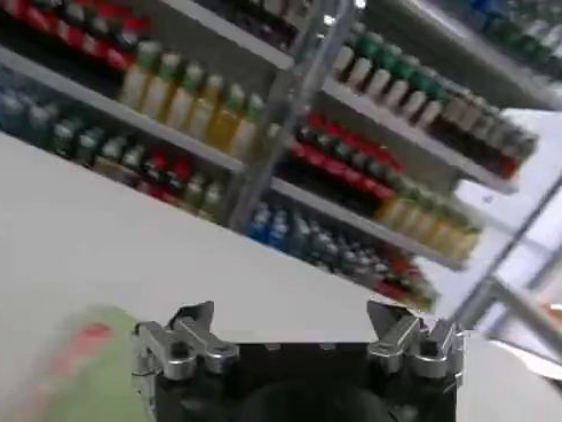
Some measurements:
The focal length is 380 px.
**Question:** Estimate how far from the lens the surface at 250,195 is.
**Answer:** I'd estimate 120.2 centimetres.

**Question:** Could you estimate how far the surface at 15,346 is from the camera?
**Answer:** I'd estimate 24.3 centimetres.

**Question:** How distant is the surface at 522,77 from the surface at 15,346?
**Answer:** I'd say 158.1 centimetres.

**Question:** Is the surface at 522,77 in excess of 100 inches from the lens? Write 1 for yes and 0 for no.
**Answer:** 0

